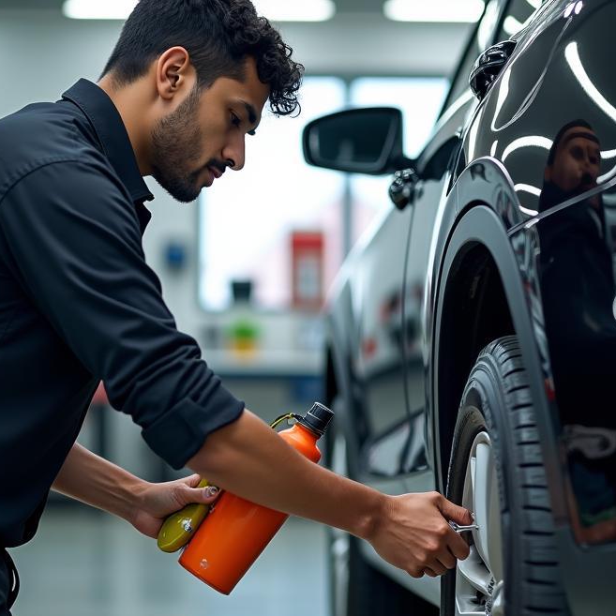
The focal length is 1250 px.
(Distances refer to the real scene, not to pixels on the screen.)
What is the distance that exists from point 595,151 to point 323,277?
30.5 ft

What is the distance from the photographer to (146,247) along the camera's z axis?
34.1 ft

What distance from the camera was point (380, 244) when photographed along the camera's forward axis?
2.89m

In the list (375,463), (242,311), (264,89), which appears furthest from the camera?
(242,311)

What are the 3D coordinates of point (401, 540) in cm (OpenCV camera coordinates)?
(12, 31, 164)

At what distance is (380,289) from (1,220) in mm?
1339

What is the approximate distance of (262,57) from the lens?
1789mm

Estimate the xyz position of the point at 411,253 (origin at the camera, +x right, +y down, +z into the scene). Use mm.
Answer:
(200, -105, 2423)

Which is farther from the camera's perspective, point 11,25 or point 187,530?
point 11,25

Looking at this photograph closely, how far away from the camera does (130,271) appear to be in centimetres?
151

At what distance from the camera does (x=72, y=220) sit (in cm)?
150

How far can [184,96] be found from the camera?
5.74 ft

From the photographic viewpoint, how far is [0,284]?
1576mm

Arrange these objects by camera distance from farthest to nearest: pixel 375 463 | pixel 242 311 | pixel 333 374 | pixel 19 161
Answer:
pixel 242 311, pixel 333 374, pixel 375 463, pixel 19 161

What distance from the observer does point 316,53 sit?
10699mm

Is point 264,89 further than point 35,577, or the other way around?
point 35,577

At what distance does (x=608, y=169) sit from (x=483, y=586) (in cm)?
63

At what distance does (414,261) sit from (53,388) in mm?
919

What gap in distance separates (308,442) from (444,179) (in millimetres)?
518

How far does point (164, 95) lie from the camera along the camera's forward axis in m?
1.75

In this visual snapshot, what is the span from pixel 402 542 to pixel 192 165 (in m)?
0.60

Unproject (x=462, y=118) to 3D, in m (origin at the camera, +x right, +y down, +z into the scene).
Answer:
(0.26, -0.32, 2.10)

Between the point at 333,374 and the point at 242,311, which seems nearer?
the point at 333,374
